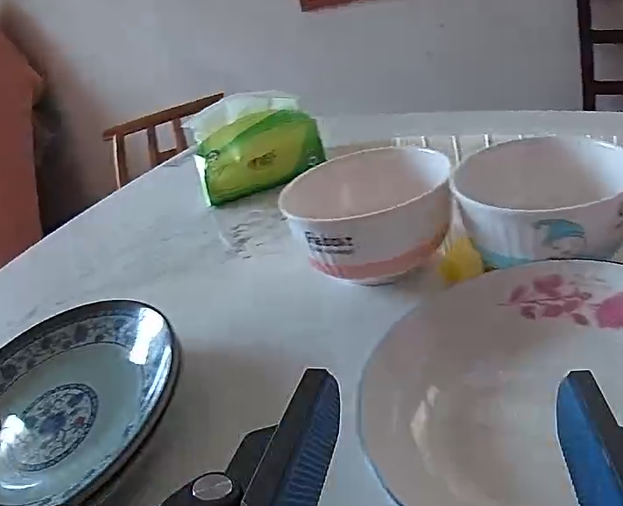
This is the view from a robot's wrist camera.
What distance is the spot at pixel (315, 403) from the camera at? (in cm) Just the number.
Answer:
10.2
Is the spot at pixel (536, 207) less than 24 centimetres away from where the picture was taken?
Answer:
no
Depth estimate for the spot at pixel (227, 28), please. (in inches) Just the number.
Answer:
56.4
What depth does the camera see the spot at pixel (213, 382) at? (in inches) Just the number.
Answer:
11.9
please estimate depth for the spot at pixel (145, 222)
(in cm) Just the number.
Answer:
58.1
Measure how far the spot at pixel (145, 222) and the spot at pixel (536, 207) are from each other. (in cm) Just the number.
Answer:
41.5
